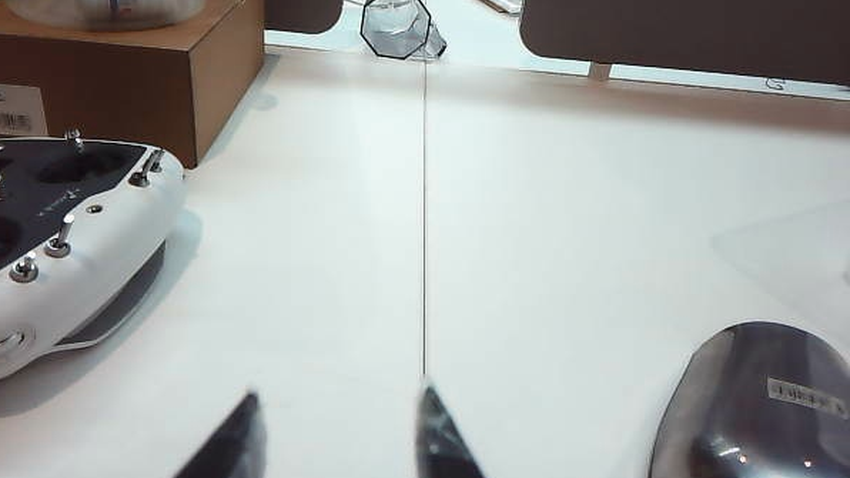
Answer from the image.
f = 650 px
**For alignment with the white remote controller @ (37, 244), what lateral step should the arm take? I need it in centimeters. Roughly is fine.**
Left 16 centimeters

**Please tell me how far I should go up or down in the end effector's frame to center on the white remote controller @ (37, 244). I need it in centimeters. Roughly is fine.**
Down 10 centimeters

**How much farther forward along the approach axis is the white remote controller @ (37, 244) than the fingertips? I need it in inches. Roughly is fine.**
About 7 inches

